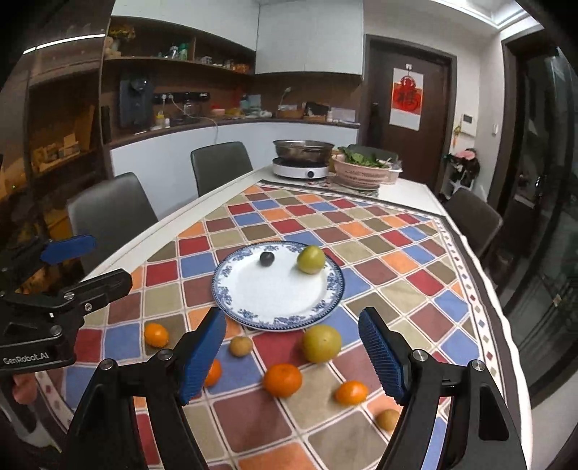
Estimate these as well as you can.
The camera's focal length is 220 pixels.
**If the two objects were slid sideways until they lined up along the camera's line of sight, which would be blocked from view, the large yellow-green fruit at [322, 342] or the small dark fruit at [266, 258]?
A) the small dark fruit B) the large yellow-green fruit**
A

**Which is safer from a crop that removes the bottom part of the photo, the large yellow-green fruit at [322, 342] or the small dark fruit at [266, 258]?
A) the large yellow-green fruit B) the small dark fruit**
B

